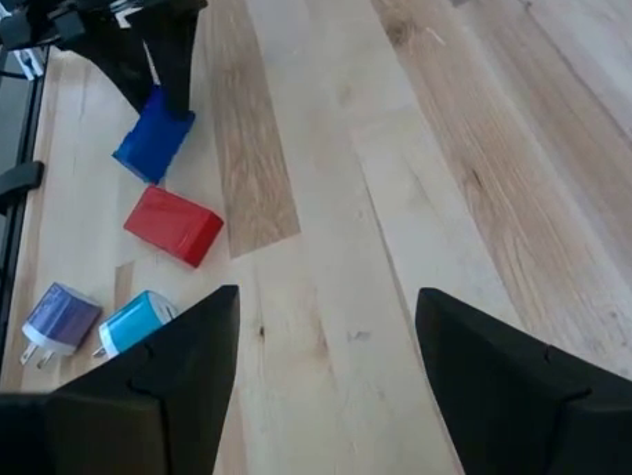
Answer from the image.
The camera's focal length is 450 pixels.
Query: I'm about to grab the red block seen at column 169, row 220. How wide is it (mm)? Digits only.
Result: 33
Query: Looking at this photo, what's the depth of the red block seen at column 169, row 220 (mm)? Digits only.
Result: 282
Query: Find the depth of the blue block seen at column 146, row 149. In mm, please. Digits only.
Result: 306
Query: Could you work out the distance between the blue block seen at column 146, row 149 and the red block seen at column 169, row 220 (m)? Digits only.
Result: 0.058
